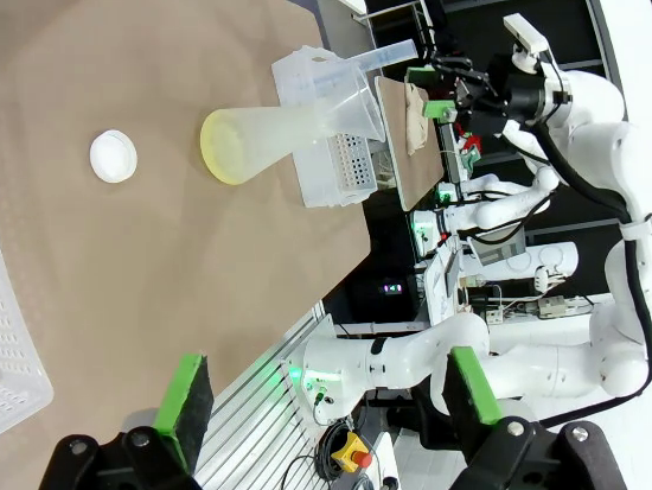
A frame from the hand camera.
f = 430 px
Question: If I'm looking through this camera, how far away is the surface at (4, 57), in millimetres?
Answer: 280 millimetres

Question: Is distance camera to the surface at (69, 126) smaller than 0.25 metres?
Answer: No

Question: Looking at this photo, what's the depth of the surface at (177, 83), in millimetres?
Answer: 496 millimetres

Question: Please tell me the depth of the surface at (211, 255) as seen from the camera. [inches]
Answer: 20.7 inches

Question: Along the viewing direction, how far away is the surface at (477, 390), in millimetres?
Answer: 125 millimetres

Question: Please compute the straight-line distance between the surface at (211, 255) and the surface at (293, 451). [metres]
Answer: 0.548 metres

